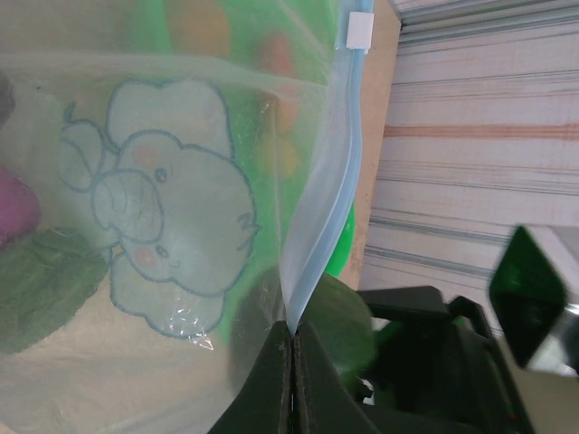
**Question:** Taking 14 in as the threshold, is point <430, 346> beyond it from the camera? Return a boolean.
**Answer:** false

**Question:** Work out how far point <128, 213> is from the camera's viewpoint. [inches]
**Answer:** about 11 in

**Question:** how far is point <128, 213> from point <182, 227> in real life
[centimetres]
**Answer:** about 5 cm

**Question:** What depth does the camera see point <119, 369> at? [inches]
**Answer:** about 12 in

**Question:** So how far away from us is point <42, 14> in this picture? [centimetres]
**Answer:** about 25 cm

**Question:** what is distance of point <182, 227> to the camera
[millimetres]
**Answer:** about 316 mm

